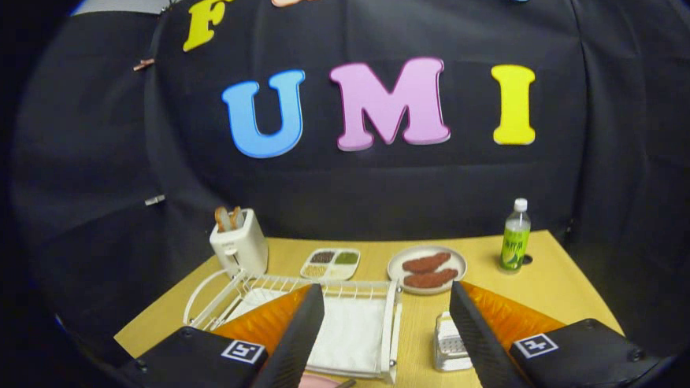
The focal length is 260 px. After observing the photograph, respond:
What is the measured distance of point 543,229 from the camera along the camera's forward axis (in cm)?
77.0

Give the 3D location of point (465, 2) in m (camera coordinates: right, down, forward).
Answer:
(0.361, -0.735, 0.551)

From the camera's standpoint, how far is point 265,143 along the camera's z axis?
2.832 ft

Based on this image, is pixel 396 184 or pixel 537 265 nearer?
pixel 537 265

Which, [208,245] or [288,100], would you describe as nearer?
[288,100]

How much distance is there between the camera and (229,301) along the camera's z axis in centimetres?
58.4

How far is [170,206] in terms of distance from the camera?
991 millimetres

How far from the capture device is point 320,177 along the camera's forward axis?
86.9 cm

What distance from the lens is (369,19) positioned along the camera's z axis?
645 millimetres

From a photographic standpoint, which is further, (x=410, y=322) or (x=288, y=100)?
(x=288, y=100)

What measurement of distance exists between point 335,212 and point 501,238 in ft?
1.818

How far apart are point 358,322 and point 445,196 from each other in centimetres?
54.3

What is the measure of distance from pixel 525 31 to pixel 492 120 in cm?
41.8

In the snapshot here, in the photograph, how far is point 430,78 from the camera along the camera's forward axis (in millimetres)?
684

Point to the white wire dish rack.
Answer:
(352, 330)

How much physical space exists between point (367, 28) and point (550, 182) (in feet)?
2.923

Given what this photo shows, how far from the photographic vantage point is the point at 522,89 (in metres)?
0.628

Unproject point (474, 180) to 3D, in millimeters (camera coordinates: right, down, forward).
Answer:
(422, -49, 770)
